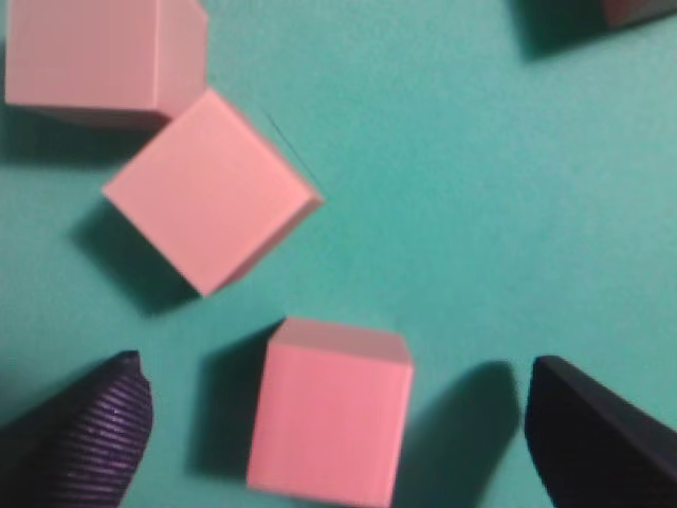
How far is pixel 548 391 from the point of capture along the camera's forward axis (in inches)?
4.24

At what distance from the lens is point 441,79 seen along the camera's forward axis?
0.417ft

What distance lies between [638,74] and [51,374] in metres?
0.16

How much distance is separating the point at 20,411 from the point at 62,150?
69 millimetres

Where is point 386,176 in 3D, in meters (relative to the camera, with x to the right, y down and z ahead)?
(0.011, -0.015, 0.129)

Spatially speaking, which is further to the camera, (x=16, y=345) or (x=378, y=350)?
(x=16, y=345)

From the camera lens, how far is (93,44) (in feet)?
0.33

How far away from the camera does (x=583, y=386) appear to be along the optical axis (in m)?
0.10

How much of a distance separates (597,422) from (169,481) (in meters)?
0.10

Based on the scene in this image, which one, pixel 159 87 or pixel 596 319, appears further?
pixel 596 319

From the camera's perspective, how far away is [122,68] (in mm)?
99

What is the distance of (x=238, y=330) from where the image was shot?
5.22 inches

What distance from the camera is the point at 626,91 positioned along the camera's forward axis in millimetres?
125

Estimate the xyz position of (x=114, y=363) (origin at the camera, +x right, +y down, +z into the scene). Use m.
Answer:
(-0.046, 0.026, 0.107)

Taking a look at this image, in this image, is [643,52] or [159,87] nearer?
[159,87]

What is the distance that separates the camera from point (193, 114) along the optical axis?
10.0cm

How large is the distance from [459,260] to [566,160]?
0.116 feet

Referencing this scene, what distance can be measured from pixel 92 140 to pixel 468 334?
106 mm

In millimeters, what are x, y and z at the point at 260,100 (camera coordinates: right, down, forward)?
(-20, -34, 129)

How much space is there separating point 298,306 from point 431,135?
0.05 meters

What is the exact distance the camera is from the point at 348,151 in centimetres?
12.9
